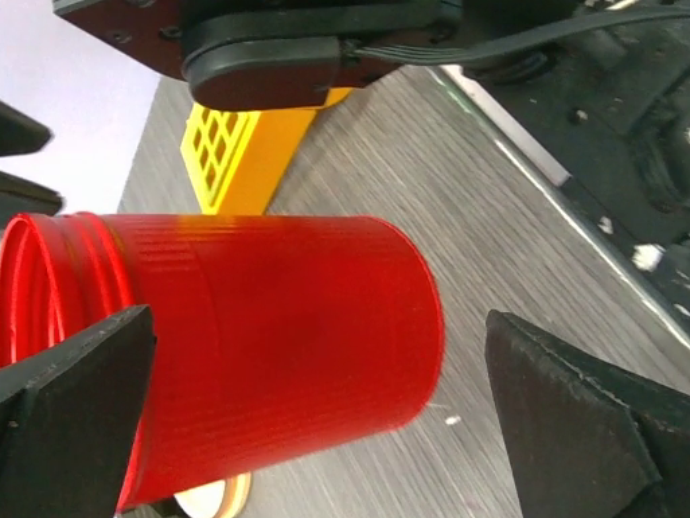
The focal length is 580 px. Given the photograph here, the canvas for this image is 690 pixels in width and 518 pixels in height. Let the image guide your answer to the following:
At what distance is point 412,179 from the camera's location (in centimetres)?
26.2

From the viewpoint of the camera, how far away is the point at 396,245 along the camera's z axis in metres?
0.254

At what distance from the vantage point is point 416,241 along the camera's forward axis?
0.261m

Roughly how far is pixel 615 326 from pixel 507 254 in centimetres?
4.8

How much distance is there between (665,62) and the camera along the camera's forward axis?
17.2 cm

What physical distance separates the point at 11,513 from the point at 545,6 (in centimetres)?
17.8

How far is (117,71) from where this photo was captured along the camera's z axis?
1.539 ft

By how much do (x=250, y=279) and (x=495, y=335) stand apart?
8.7 centimetres

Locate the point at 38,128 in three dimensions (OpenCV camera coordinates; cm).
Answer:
(-14.2, -6.0, 26.2)

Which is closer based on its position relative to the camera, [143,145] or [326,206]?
[326,206]

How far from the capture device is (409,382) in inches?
9.55

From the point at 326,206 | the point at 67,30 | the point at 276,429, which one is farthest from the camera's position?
the point at 67,30

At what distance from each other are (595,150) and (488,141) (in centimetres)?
4.9

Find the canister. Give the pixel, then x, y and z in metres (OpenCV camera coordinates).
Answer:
(269, 333), at (-0.025, 0.025, 0.194)

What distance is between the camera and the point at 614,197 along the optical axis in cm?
18.5

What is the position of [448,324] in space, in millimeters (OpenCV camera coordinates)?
(44, 28, 248)

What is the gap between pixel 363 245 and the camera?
0.241 meters

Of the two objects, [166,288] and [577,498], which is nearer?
[577,498]
